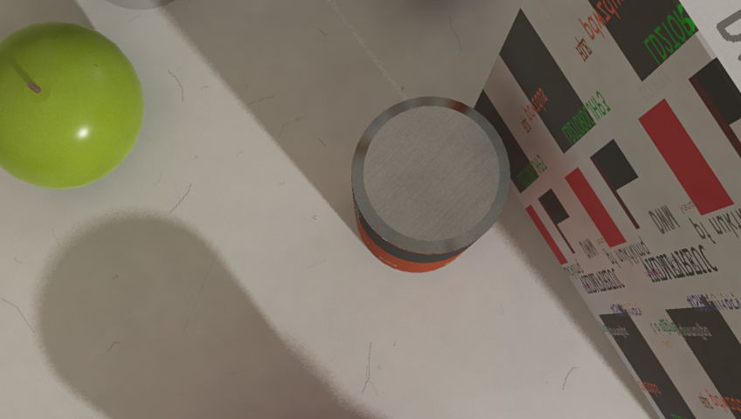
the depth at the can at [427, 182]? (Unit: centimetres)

39.4 cm

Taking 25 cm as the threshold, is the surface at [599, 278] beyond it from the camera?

Yes

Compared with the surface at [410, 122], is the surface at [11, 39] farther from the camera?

Yes

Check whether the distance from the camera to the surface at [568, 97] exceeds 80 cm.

No

